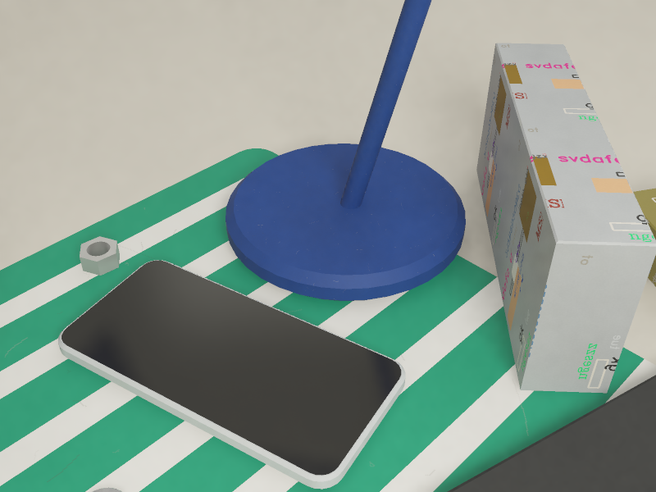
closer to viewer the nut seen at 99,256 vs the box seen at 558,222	box
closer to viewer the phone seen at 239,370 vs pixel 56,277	phone seen at 239,370
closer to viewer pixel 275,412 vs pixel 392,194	pixel 275,412
